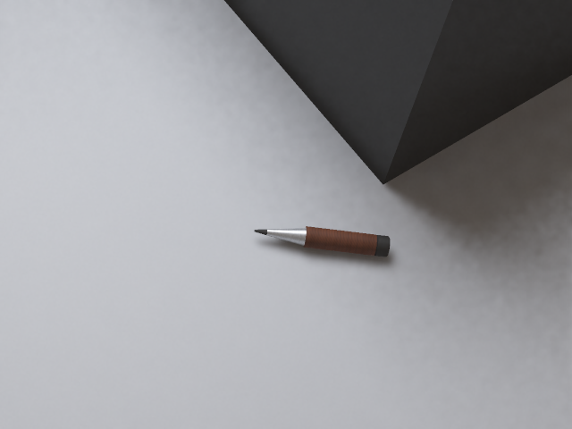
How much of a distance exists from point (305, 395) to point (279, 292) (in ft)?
0.273

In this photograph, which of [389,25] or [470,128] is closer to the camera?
[389,25]

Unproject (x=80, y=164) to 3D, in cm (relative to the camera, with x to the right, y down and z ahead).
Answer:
(-16.0, -3.9, 88.8)

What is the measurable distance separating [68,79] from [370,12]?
0.266 metres

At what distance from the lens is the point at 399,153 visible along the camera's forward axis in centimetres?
88.4

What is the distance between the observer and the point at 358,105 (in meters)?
0.889

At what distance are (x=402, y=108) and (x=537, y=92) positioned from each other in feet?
0.638

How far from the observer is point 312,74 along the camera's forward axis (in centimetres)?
92.6

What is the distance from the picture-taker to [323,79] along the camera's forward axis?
91.4 cm

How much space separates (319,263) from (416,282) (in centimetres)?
7.6

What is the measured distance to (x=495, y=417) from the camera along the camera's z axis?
0.824 metres

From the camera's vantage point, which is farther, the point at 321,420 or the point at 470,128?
the point at 470,128

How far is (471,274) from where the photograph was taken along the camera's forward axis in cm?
88.3

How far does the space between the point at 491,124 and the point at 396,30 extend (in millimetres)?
197

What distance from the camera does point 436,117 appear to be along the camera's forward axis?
2.867ft

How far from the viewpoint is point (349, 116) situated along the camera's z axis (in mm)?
908

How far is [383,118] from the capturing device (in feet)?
2.844

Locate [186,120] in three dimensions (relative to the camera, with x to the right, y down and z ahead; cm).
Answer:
(-8.1, -7.6, 92.3)

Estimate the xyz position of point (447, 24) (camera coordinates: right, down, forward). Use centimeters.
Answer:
(10.6, -12.5, 75.3)

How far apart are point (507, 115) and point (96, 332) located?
1.295ft
